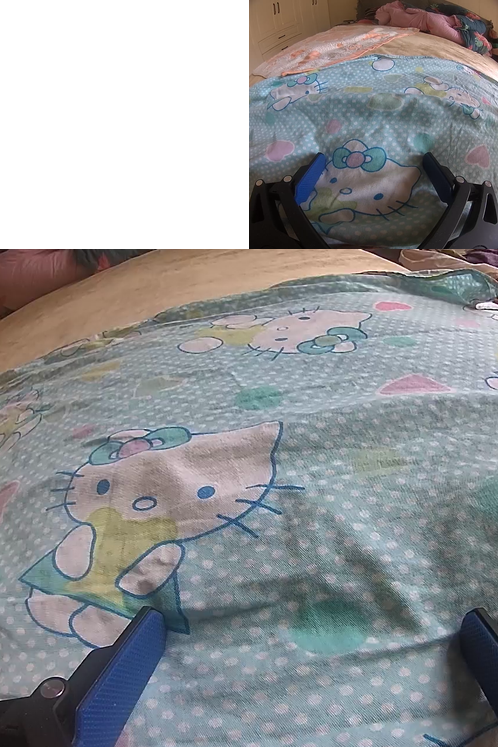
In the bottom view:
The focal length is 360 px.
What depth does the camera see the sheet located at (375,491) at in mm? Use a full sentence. From where the picture was taken, the sheet located at (375,491) is about 121 mm away.
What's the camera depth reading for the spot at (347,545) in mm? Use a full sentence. Along the camera's viewing axis, the spot at (347,545) is 109 mm out.
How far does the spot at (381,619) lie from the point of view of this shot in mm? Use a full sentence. The picture puts the spot at (381,619) at a depth of 92 mm.
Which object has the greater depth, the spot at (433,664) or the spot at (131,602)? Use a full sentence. Of the spot at (433,664) and the spot at (131,602), the more distant from the viewpoint is the spot at (131,602).
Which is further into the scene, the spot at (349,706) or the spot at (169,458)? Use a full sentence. Seen from the camera, of the spot at (349,706) and the spot at (169,458) the further one is the spot at (169,458).
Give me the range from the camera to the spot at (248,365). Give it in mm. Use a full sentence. The spot at (248,365) has a depth from the camera of 200 mm.
